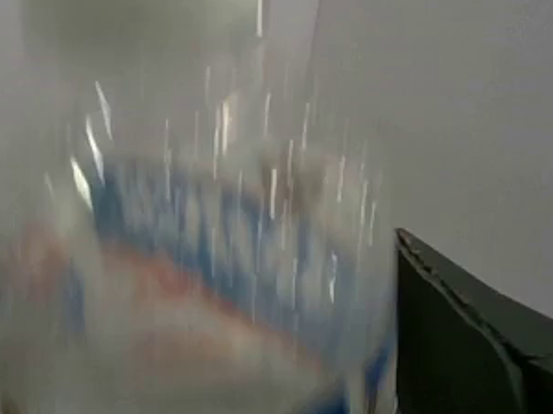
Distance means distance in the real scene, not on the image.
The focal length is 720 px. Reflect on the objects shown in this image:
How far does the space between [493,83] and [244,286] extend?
0.404m

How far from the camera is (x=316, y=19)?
2.082 ft

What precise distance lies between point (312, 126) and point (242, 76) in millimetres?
75

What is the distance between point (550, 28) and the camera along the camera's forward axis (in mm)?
442

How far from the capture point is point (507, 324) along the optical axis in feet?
0.322

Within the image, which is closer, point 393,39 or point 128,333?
point 128,333

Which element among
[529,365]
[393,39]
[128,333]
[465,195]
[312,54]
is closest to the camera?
[529,365]

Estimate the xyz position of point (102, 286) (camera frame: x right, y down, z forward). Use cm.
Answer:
(-2.8, 1.2, 11.4)

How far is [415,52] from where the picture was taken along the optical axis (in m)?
0.538

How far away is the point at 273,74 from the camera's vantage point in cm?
63.1

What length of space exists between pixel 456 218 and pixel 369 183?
3.71 inches

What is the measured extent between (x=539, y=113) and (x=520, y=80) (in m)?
0.026

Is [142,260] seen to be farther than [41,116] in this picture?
No

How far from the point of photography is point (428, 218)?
0.528 meters

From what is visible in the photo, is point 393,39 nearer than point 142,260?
No

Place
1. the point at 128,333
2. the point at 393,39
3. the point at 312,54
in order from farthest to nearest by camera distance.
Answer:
the point at 312,54 → the point at 393,39 → the point at 128,333

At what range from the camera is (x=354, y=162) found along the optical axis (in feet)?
1.954

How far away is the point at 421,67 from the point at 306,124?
0.131 m

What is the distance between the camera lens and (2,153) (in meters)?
0.530

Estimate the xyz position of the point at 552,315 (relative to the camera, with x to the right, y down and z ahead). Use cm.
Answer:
(16.3, 6.4, 44.2)

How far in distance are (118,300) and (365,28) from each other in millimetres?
506

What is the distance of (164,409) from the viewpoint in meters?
0.109

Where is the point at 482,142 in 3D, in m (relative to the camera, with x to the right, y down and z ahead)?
(0.136, -0.043, 0.486)
